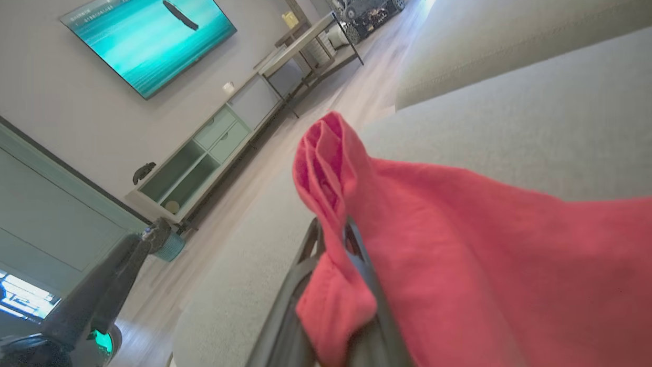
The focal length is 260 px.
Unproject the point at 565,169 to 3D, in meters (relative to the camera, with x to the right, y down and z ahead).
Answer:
(0.165, -0.010, 0.173)

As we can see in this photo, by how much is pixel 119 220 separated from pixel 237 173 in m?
1.05

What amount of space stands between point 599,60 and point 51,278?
3.05m

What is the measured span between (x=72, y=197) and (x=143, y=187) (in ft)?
1.70

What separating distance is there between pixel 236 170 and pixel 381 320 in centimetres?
261.7

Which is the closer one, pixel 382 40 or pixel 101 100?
pixel 101 100

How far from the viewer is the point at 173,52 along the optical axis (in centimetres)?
229.1

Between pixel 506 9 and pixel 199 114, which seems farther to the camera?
pixel 199 114

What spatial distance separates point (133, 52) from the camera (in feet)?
6.94

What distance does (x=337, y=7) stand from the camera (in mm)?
3209

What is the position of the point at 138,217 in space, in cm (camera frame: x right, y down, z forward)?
(-160.9, 29.1, 220.1)

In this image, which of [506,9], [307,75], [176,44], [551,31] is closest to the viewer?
[551,31]

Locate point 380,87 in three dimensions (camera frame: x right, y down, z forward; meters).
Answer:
(0.337, -0.593, 1.646)

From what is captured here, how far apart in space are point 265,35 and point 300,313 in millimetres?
3364

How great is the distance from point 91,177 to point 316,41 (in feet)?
8.47

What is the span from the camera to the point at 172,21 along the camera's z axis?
2.30 m

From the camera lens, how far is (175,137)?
2328 millimetres

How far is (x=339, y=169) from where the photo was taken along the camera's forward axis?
0.11m

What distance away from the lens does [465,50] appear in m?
0.49

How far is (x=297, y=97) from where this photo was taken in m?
2.85

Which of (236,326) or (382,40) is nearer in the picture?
(236,326)

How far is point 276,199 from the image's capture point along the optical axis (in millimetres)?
477

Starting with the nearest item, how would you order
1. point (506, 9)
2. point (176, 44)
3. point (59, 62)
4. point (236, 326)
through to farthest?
point (236, 326)
point (506, 9)
point (59, 62)
point (176, 44)
